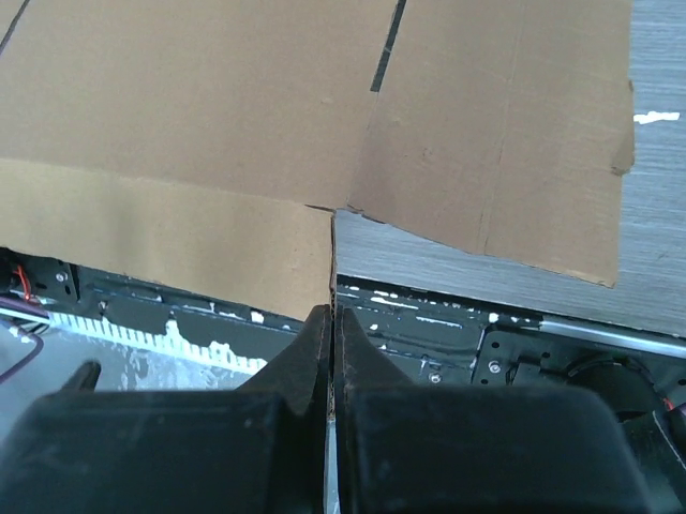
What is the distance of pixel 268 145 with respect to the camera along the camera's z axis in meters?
0.19

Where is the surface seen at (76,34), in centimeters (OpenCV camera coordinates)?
(-14.6, -12.7, 23.3)

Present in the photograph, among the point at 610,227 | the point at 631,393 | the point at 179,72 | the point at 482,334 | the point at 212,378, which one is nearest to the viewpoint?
the point at 610,227

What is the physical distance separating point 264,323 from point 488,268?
21.3 cm

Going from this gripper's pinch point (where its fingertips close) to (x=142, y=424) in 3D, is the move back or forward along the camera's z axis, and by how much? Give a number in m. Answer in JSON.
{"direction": "back", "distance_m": 0.117}

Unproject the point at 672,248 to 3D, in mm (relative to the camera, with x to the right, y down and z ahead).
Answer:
(235, -9, 292)

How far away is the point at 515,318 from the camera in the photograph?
13.52 inches

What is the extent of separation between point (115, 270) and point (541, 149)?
0.744 ft

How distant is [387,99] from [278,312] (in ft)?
0.36

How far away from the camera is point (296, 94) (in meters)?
0.19

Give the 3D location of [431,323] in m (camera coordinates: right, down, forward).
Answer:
(0.082, 0.054, 0.365)

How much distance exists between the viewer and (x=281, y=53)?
0.661 feet

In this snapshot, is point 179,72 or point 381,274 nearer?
point 179,72

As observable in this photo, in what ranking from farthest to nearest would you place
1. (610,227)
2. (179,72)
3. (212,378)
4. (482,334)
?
(212,378)
(482,334)
(179,72)
(610,227)

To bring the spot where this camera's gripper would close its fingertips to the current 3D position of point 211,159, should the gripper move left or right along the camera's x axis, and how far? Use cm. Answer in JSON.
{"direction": "left", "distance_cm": 5.6}

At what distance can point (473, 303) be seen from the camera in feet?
1.14

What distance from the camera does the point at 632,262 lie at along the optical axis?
302 mm

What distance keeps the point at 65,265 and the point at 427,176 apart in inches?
16.21

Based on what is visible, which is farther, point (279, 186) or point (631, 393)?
point (631, 393)

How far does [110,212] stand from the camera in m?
0.22

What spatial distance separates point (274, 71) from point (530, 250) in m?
0.14

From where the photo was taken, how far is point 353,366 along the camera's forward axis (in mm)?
89

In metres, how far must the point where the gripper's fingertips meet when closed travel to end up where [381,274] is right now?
0.21

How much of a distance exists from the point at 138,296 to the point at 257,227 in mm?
300

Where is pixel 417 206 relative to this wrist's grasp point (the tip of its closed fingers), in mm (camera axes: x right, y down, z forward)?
(36, -41, 27)

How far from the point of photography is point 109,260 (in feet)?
0.77

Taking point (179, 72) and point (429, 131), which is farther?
point (179, 72)
